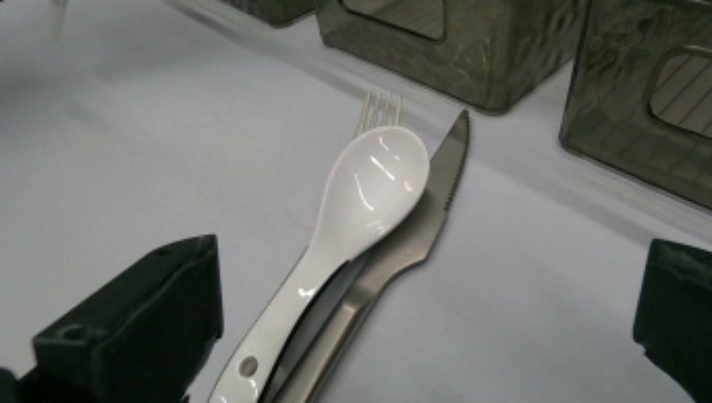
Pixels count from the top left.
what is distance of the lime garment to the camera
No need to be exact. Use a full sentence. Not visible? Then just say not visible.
not visible

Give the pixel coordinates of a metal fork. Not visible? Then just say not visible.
(378, 104)

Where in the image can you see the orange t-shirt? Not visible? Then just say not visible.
not visible

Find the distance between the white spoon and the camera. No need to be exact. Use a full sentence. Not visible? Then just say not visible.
In camera coordinates, the white spoon has a depth of 19 cm.

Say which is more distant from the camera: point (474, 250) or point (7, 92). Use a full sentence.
Comparing point (474, 250) with point (7, 92), the object at greater depth is point (7, 92).

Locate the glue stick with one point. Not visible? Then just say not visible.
not visible

